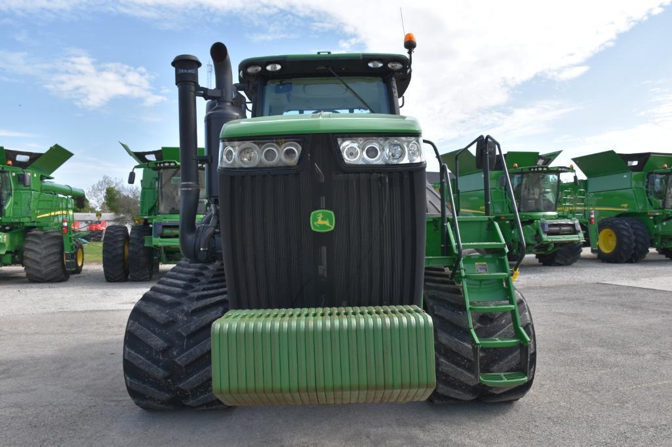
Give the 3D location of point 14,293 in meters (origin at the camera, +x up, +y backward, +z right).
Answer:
(-1.42, -10.05, -6.52)

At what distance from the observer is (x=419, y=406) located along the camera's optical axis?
11.2ft

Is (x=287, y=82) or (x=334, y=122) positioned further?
(x=287, y=82)

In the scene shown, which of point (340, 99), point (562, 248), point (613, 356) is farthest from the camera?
point (562, 248)

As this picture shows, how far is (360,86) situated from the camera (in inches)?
151

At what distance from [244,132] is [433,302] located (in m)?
1.61

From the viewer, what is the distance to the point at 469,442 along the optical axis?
9.34 feet

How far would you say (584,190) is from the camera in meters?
16.9

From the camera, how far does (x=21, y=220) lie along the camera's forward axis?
1219cm

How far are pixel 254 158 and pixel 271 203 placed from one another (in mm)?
268

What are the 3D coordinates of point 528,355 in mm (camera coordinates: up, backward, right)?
(-823, -3074, 1193)

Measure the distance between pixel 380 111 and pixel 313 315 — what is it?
1.94m

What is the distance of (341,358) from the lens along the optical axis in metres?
2.29

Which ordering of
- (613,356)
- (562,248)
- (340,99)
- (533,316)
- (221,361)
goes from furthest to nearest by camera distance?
(562,248), (533,316), (613,356), (340,99), (221,361)

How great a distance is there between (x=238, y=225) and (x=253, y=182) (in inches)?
10.2

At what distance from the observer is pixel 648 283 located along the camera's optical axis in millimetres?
9859

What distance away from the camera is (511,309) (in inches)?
123

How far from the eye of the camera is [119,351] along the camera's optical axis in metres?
5.11

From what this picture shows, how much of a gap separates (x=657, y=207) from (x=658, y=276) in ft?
16.1

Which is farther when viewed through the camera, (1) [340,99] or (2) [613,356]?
(2) [613,356]

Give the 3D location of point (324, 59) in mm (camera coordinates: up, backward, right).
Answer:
(1227, -3705, -88)

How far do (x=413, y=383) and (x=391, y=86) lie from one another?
7.81 feet

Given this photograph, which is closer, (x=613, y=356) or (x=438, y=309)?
(x=438, y=309)
